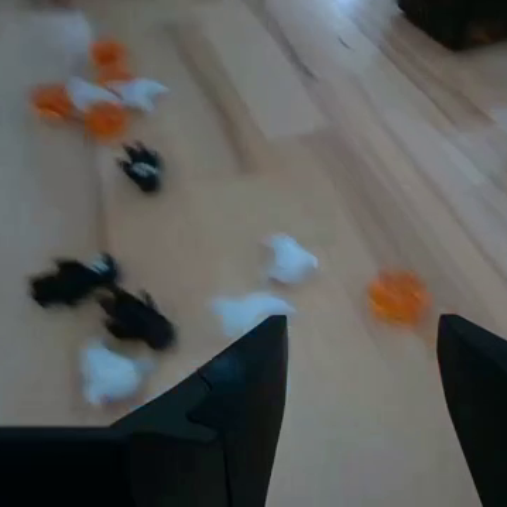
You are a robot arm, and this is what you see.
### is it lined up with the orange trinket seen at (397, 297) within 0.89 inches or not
No

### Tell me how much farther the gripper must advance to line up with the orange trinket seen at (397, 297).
About 3.2 inches

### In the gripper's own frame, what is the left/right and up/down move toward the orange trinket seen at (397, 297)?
Right 0.9 inches, down 1.2 inches

